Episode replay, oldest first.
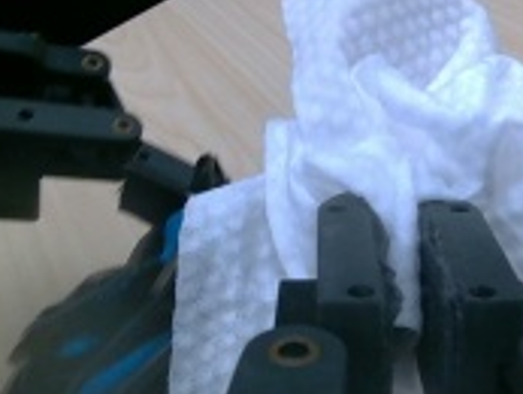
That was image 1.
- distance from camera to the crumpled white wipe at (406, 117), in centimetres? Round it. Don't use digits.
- ten centimetres
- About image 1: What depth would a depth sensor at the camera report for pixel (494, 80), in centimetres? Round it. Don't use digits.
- eleven centimetres
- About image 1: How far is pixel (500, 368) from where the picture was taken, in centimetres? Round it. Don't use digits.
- seven centimetres
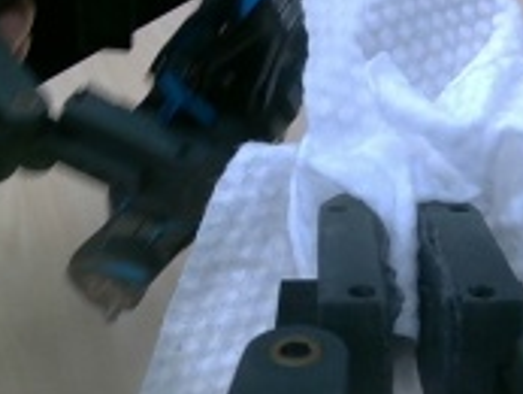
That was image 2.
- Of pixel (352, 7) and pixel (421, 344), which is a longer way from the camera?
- pixel (352, 7)
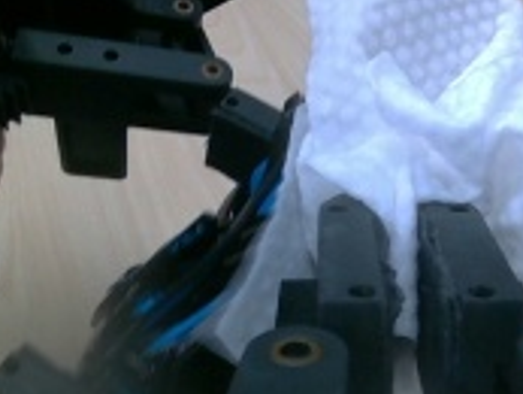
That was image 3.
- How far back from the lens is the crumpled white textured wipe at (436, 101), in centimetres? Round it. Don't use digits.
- ten centimetres
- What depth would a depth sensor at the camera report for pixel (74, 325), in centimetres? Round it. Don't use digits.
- thirty-three centimetres
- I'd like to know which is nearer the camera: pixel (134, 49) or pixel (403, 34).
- pixel (403, 34)
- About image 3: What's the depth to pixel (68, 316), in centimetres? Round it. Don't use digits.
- thirty-four centimetres
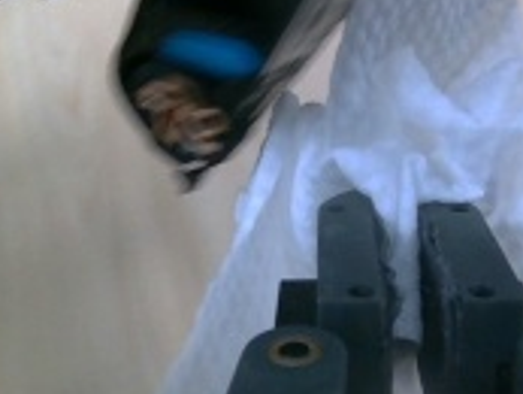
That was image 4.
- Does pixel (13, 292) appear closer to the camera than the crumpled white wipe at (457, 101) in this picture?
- no
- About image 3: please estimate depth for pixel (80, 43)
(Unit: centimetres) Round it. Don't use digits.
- sixteen centimetres
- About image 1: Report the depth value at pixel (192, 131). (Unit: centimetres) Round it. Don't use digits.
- thirty-nine centimetres
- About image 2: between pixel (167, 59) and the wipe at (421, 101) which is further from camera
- pixel (167, 59)
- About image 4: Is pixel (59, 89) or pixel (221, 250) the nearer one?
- pixel (221, 250)
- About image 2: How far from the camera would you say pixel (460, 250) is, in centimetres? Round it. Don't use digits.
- eight centimetres
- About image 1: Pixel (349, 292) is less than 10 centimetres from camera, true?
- yes
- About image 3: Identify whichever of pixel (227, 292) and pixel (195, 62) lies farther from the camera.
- pixel (195, 62)
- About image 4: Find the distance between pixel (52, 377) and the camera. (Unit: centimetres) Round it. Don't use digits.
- twenty-two centimetres
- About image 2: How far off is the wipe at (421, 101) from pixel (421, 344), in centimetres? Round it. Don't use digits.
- four centimetres
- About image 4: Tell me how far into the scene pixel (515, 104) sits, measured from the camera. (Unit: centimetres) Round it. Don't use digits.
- ten centimetres
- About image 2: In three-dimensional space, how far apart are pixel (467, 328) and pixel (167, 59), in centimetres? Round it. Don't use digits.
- twelve centimetres
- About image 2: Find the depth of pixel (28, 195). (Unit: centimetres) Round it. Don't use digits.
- forty-two centimetres
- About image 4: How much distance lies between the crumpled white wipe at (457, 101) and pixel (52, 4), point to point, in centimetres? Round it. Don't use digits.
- thirty-six centimetres
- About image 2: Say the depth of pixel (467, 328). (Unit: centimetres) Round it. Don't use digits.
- seven centimetres
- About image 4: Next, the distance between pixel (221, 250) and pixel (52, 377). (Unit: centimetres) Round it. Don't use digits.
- seven centimetres
